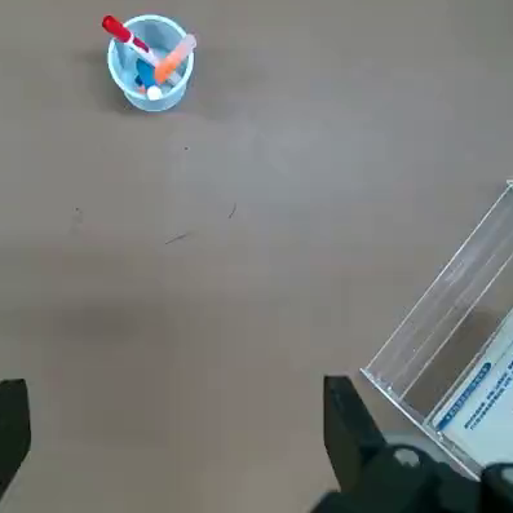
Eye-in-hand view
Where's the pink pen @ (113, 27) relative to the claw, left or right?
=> I'd say left.
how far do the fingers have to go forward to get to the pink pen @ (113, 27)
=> 36.6 cm along the approach axis.
